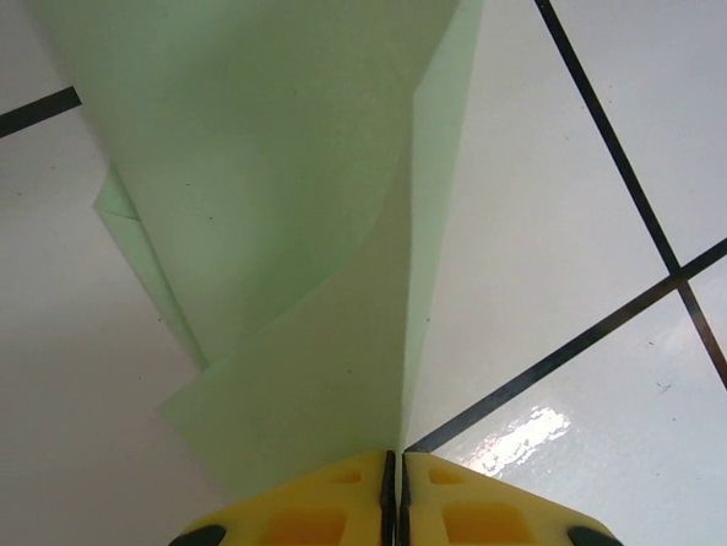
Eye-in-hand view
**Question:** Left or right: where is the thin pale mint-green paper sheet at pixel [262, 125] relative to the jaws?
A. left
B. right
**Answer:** A

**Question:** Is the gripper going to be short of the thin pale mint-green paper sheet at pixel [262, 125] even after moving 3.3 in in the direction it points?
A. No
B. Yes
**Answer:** A

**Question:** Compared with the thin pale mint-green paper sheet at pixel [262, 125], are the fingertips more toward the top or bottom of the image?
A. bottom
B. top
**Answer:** A

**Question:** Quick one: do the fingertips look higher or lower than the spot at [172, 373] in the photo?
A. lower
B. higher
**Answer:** A

